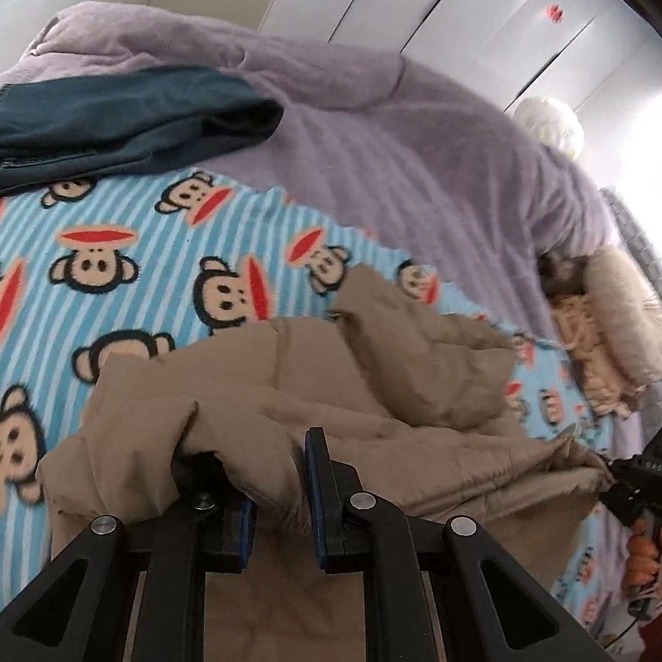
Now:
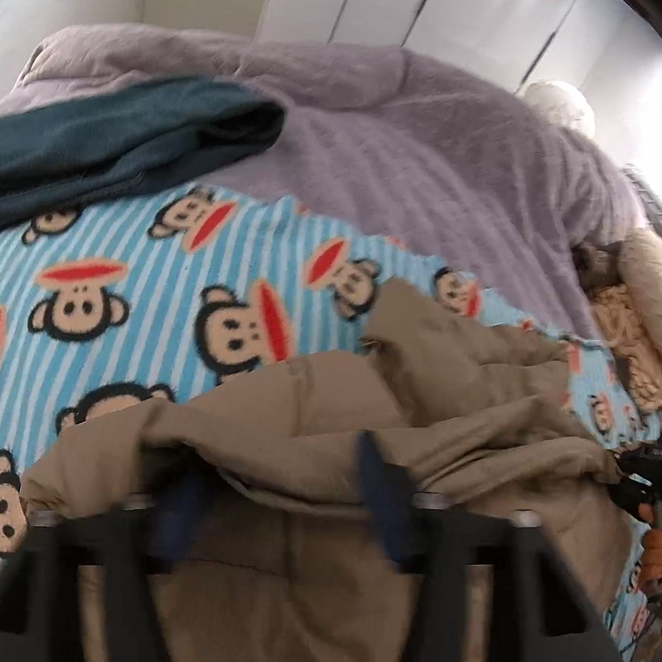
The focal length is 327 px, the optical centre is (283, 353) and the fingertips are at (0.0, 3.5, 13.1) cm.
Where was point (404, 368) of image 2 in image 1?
[363, 335]
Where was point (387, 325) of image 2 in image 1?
[351, 298]
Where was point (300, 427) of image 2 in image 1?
[278, 376]
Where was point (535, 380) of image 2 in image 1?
[479, 362]
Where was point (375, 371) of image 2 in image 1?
[340, 336]
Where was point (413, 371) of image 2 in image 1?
[371, 339]
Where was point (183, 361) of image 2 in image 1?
[183, 315]
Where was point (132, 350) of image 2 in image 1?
[140, 303]
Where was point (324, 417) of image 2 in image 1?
[297, 370]
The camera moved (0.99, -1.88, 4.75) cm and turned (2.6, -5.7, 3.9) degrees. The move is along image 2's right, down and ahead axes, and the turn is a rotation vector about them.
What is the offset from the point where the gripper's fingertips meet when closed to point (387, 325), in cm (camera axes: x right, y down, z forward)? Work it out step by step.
In image 1: (351, 298)
Lens distortion: small
Corrected for the turn = (351, 298) rotated by (-2.6, 5.7, -3.9) degrees = (382, 306)
Parallax in y = 306 - 325 = -19 px
Pixels from centre = 306 - 353 = -47 px
Depth = (focal length * move down - pixels from centre * move ahead) / parallax = (327 * (-1.88) - (-47) * 4.75) / (-19) = (-614.76 - (-223.25)) / (-19) = -391.51 / (-19) = 20.6 cm
Right of the camera ≈ 6.8 cm
Down from the camera ≈ -1.9 cm
From the fingertips = (right, down, depth) - fingertips = (6.8, -1.9, 20.6) - (0.0, 3.5, 13.1) = (6.8, -5.4, 7.5) cm
Between the fingers? no
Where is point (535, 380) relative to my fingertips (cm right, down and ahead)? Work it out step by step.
In image 1: (479, 362)
Lens distortion: too large to triangulate
Estimated depth ≈ 22.5 cm
Right of the camera ≈ 22.3 cm
Down from the camera ≈ 2.4 cm
From the fingertips = (right, down, depth) - fingertips = (22.3, 2.4, 22.5) - (0.0, 3.5, 13.1) = (22.3, -1.1, 9.4) cm
Between the fingers? no
